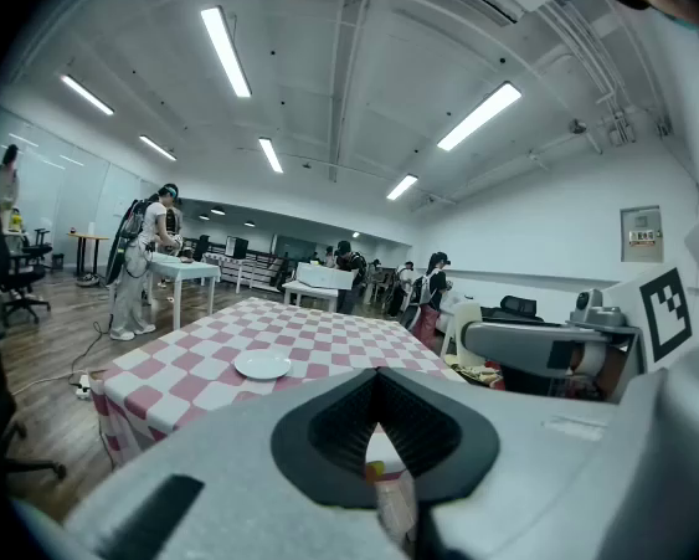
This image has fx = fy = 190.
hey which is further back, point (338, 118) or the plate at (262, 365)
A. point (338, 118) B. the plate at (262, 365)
A
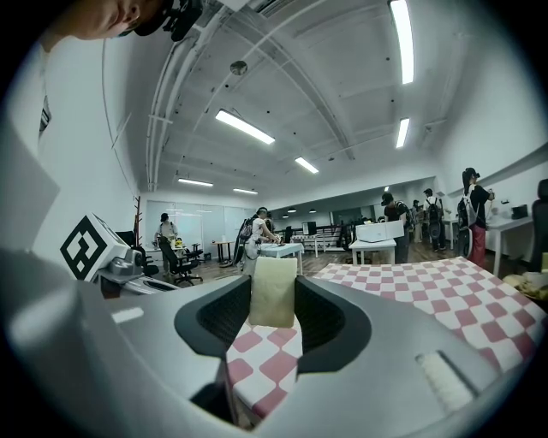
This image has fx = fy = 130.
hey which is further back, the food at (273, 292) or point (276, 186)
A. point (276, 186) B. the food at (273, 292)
A
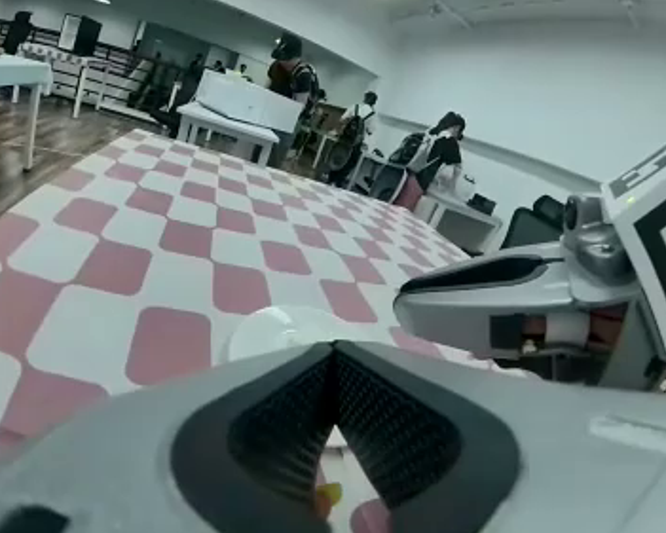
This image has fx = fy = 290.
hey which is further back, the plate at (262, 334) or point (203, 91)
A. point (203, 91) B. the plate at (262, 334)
A
